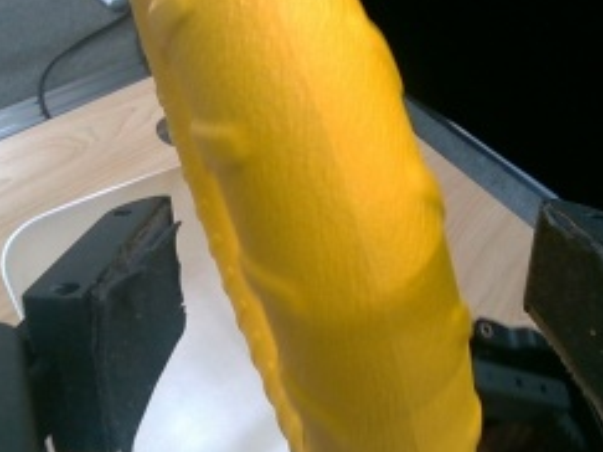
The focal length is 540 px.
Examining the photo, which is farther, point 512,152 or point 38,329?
point 512,152

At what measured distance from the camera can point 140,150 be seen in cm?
57.3

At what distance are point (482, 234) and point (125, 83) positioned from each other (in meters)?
1.27

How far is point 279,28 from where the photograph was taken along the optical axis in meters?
0.08

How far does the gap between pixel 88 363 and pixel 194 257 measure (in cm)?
41.1

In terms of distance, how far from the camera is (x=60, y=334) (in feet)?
0.24

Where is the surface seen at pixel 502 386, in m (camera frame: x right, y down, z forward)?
(0.066, 0.053, 0.173)

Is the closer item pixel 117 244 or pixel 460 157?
pixel 117 244

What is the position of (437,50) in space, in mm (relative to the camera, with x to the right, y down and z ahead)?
(393, -502, 1547)

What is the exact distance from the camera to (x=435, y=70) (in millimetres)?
1601

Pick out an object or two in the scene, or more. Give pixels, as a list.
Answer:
- tyre ring [328, 242]

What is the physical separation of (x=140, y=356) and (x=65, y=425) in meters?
0.01

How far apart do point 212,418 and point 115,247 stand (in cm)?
37.3

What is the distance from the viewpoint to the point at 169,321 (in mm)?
98

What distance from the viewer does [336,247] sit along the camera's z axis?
0.08 m

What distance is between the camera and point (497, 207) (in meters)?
0.66

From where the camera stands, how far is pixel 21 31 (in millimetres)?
1592

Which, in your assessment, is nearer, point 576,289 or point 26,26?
point 576,289
